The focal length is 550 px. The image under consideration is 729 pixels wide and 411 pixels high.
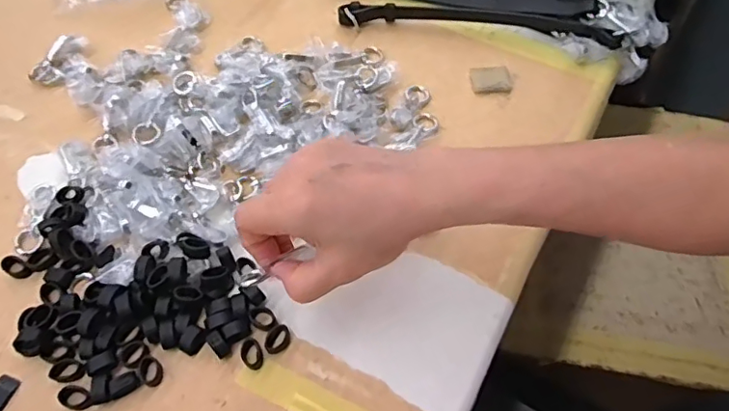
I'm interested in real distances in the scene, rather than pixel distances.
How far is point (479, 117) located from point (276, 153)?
0.621 ft

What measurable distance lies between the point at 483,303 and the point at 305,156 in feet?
0.586

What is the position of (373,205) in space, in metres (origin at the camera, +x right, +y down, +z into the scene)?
(0.005, 0.000, 0.319)

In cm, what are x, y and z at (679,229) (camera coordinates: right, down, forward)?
(17.9, 1.3, 31.2)

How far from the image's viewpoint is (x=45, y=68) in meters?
0.519

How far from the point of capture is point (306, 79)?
1.696 ft

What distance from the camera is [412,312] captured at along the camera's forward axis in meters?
0.413

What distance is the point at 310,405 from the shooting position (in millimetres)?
373

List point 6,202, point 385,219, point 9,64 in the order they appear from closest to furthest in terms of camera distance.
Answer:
point 385,219 < point 6,202 < point 9,64

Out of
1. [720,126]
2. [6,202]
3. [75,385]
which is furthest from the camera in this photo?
[720,126]

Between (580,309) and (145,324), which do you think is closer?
(145,324)

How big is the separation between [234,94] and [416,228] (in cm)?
24.4

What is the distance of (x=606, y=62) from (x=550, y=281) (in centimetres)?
44.6

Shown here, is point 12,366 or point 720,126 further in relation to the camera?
point 720,126

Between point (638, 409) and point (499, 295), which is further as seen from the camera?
point (638, 409)

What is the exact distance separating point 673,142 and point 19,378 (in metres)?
0.448

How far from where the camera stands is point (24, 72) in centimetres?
52.6

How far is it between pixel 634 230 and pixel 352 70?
0.297m

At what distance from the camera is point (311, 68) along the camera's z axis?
52.2 cm

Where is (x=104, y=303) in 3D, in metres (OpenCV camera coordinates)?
(-0.183, 0.069, 0.388)

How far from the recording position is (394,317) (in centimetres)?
41.1

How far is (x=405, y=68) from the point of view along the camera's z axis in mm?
537

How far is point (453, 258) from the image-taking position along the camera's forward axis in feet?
1.428
